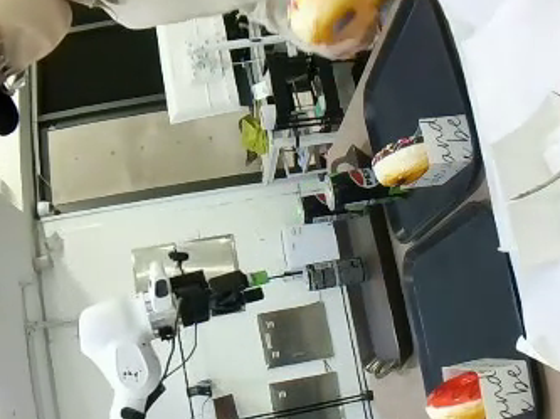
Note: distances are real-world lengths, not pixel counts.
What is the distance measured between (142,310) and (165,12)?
1.590 feet

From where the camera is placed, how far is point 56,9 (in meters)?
0.710

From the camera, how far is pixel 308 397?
11.577ft

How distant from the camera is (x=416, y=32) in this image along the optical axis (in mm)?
731

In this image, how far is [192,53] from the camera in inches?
126.70

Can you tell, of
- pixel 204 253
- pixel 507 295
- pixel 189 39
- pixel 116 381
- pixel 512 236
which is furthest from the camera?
pixel 204 253

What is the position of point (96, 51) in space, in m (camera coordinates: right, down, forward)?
(-1.259, -1.110, 4.001)

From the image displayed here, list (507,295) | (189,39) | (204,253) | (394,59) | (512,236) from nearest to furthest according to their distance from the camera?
(512,236) < (507,295) < (394,59) < (189,39) < (204,253)

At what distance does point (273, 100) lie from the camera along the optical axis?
10.147ft

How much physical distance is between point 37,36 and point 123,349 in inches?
20.33

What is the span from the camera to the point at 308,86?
315.8cm

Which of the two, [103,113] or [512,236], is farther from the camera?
[103,113]

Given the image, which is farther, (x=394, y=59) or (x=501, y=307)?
(x=394, y=59)

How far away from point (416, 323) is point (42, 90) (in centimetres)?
363.8

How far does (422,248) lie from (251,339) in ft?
9.491

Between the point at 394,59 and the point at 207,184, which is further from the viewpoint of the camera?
the point at 207,184

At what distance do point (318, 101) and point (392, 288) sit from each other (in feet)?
7.438

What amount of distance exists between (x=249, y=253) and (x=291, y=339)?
591mm

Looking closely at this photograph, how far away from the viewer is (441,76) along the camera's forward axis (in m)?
0.679

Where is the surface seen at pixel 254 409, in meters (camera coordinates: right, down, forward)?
(-0.155, 1.190, 3.495)

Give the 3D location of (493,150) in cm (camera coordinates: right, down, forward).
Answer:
(17.8, -5.2, 48.8)

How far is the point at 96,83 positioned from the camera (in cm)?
394.3

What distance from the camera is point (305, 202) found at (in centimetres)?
107.6
